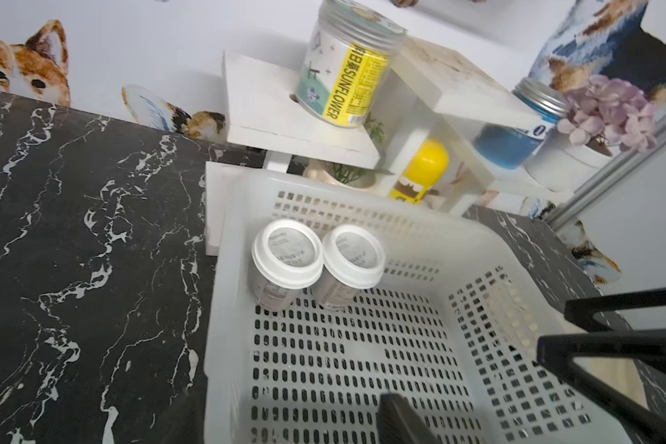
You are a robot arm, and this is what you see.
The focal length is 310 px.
In the photo, the yellow-labelled jar at pixel (426,168) is found to the right of the gripper.
The straight-line distance between the gripper tips and the wide white printed lid at pixel (287,248) is 21.6 cm.
The distance between the lens and the yellow-labelled jar at pixel (426,168) is 42.9 cm.
Looking down the gripper's axis, the fingertips are behind the white slotted basket at pixel (299,369) by 15.8 cm.
